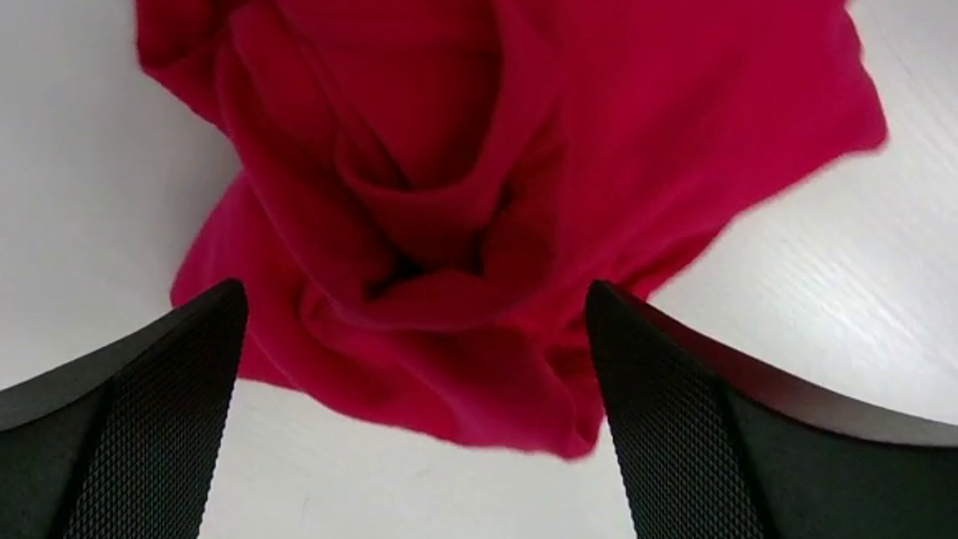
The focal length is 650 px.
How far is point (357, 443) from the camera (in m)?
0.269
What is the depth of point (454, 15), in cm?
14.3
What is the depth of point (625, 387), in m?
0.127
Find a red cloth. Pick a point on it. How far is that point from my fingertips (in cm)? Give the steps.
Where the fingertips would meet: at (413, 294), depth ≈ 14.9 cm
Red cloth: at (502, 53), depth ≈ 14.4 cm
Forward = object depth - fingertip depth = 14.4 - 14.9 = -0.5 cm
Right of the fingertips ≈ 2.0 cm
Down from the fingertips ≈ -5.4 cm
Straight-line distance = √(forward² + right² + down²) = √((-0.5)² + 2.0² + (-5.4)²) = 5.8 cm
